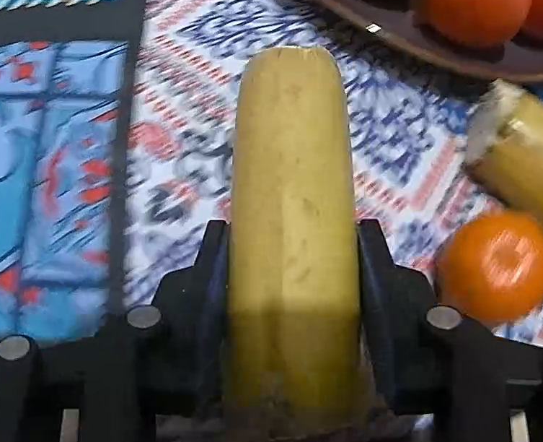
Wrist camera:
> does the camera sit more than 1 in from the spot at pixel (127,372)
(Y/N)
Y
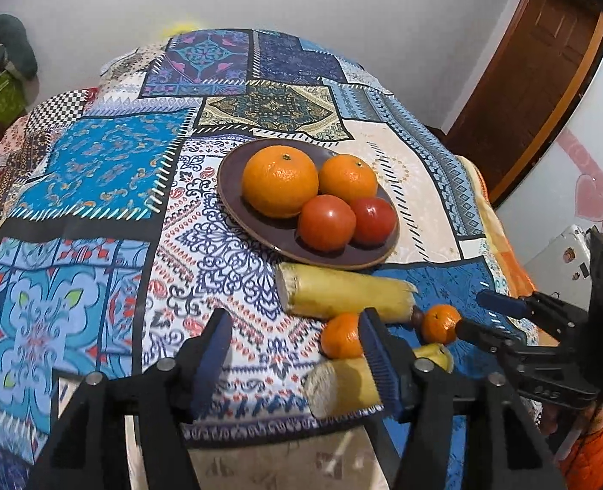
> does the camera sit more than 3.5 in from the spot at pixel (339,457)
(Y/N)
Y
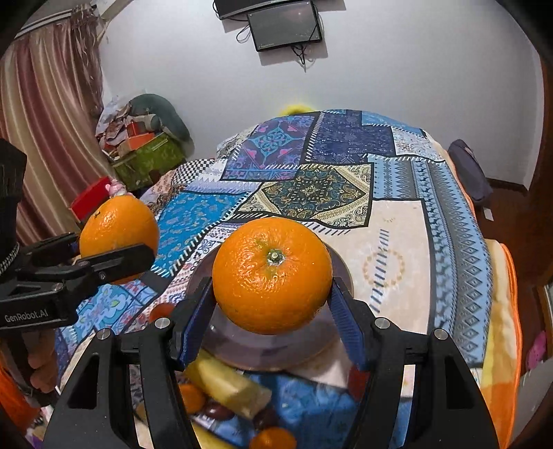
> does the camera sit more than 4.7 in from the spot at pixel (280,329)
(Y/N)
N
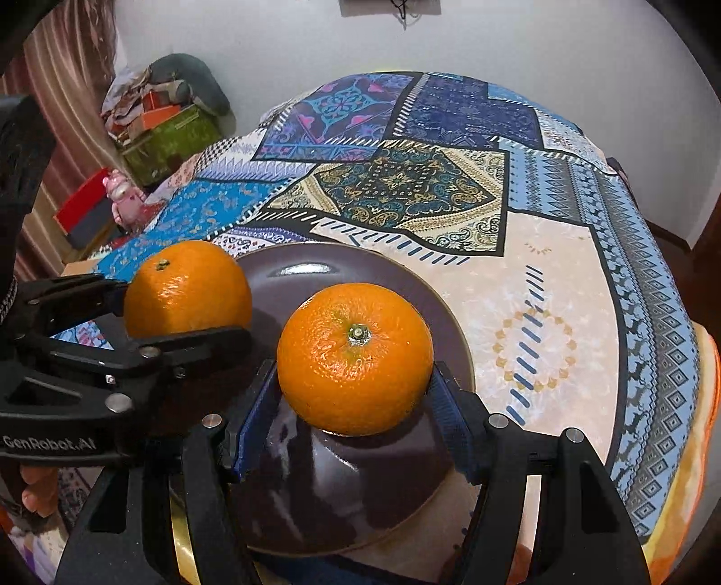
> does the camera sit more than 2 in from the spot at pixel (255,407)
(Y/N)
Y
